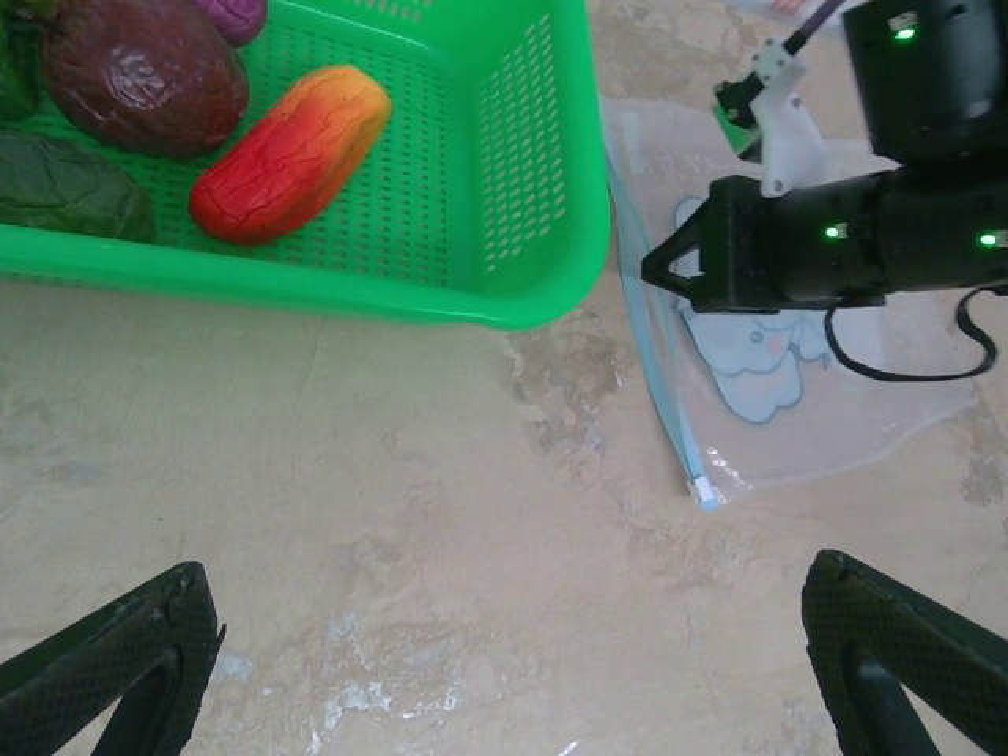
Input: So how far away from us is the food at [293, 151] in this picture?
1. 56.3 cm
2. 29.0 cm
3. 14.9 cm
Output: 2
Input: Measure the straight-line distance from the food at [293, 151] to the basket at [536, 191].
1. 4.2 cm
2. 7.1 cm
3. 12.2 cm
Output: 3
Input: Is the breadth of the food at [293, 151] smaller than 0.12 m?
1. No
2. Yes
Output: 2
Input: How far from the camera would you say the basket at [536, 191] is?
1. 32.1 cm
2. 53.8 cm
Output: 1
